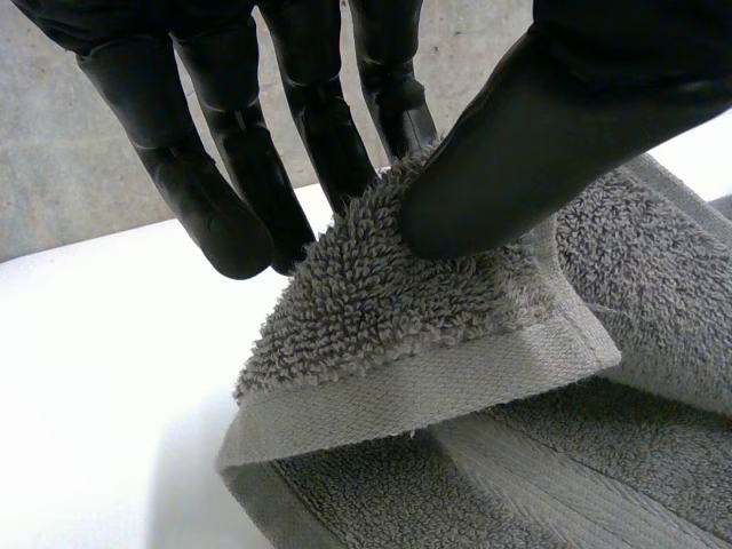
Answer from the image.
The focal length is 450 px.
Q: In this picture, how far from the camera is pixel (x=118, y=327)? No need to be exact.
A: 362 millimeters
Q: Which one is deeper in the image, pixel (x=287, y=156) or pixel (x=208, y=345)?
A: pixel (x=287, y=156)
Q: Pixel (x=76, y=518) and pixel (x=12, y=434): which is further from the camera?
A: pixel (x=12, y=434)
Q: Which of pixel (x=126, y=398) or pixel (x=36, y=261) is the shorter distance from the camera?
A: pixel (x=126, y=398)
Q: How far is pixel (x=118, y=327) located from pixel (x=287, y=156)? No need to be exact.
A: 361 millimeters
